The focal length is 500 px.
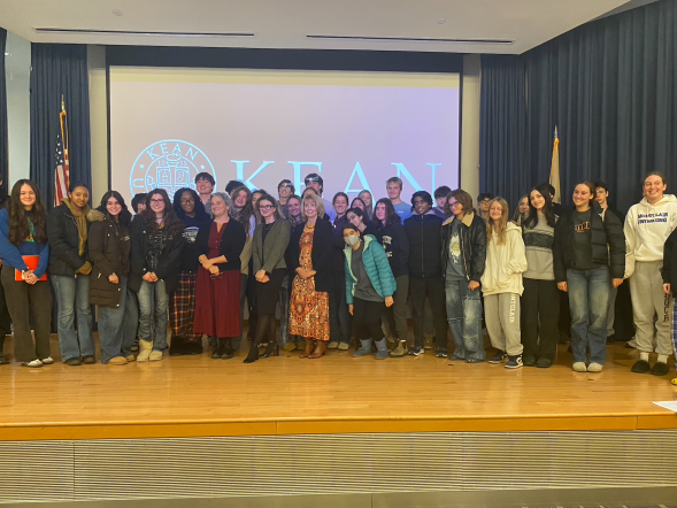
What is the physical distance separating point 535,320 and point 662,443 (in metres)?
1.39

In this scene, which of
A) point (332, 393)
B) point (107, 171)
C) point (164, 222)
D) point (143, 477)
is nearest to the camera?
point (143, 477)

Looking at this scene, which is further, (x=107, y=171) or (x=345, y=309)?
(x=107, y=171)

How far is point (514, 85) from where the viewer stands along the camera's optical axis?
6.16m

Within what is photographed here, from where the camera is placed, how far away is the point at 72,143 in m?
5.86

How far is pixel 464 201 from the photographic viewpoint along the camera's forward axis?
4.26m

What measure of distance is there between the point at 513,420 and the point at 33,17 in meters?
5.55

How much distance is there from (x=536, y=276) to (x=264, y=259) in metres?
2.27

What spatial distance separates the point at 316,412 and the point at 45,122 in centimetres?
491

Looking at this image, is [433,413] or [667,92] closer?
[433,413]

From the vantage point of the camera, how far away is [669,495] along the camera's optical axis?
9.18 ft

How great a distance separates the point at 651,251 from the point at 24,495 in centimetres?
437

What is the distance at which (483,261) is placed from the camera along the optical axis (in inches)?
164

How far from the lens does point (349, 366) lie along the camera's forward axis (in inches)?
163

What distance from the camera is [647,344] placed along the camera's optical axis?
3.91 m

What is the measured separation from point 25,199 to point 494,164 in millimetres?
4931

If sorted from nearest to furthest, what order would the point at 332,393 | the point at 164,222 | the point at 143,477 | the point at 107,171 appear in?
1. the point at 143,477
2. the point at 332,393
3. the point at 164,222
4. the point at 107,171

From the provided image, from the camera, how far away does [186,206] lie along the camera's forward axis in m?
4.56

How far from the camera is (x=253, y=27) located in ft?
16.9

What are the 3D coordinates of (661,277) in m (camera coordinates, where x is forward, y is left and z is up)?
(3.80, -2.47, -0.18)

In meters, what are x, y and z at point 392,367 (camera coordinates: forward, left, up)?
(4.10, -0.44, -0.92)

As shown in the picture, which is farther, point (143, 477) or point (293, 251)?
point (293, 251)

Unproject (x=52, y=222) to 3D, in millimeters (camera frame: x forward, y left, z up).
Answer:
(4102, 2295, 254)
